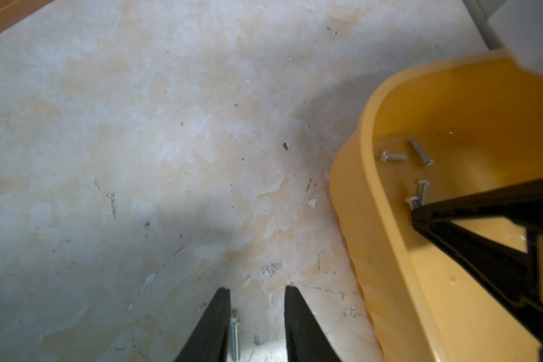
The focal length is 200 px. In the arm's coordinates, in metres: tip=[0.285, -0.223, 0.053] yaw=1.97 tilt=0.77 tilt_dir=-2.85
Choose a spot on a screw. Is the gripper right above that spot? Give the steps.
Screw: at (383, 156)
Where the gripper would land: (259, 281)
Error right in the image ~ 0.098 m
Error up in the image ~ 0.082 m
Image right, in the arm's axes = (cos(yaw), sin(yaw)) = (cos(1.97), sin(1.97)) = (-0.389, 0.921)
Image up, in the arm's axes = (-sin(yaw), cos(yaw)) = (-0.921, -0.389)
Move = error right * image right + error up * image up = 0.098 * (-0.389, 0.921) + 0.082 * (-0.921, -0.389) = (-0.114, 0.058) m
New position = tip + move = (0.285, -0.223) + (-0.114, 0.058) = (0.171, -0.165) m
Distance to move = sqrt((-0.114)**2 + 0.058**2) = 0.128 m
Lined up (within 0.02 m)? 0.128 >= 0.02, so no
